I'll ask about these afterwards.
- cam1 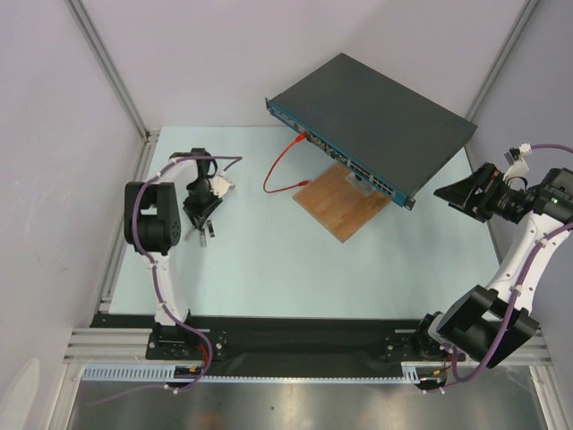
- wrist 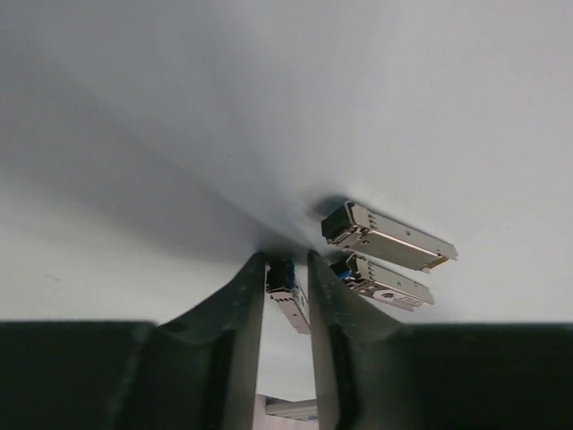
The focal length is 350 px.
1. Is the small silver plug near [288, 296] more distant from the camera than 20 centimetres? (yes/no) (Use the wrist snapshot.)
no
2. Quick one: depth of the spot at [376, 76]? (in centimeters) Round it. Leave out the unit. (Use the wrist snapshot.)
8
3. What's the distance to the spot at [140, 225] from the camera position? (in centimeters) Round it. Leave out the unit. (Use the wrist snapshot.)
13
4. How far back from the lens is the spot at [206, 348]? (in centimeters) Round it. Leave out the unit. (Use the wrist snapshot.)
4
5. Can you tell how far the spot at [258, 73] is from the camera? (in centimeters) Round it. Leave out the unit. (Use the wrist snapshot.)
8
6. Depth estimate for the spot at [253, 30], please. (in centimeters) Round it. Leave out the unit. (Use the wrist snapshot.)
7
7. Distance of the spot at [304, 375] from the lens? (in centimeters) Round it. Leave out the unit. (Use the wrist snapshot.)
32
